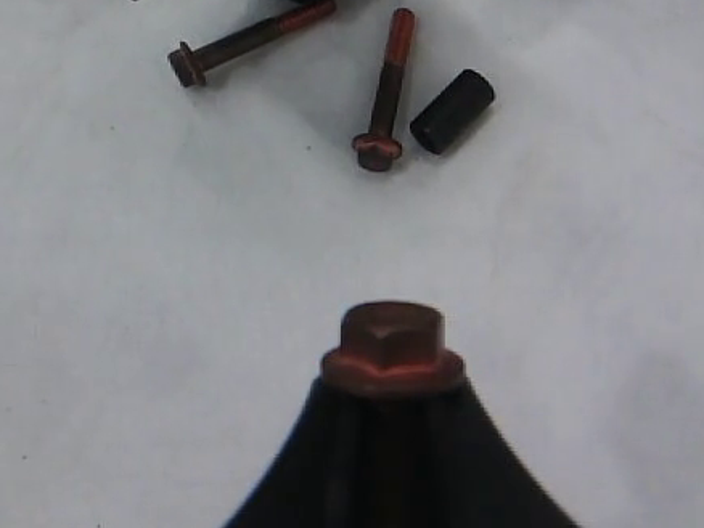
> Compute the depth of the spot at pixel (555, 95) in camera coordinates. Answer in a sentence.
From where the picture was taken, the spot at pixel (555, 95) is about 0.291m away.
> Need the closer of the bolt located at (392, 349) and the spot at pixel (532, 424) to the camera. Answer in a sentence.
Between the bolt located at (392, 349) and the spot at pixel (532, 424), the one that comes first in depth is the bolt located at (392, 349).
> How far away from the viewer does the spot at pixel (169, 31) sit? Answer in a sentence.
From where the picture was taken, the spot at pixel (169, 31) is about 0.306m away.
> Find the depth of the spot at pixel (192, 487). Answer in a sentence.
The photo places the spot at pixel (192, 487) at a depth of 0.275m.
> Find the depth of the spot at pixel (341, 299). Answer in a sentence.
From the viewpoint of this photo, the spot at pixel (341, 299) is 0.280m away.
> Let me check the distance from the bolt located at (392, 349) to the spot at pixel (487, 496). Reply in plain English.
Straight-line distance, the bolt located at (392, 349) to the spot at pixel (487, 496): 0.024m.
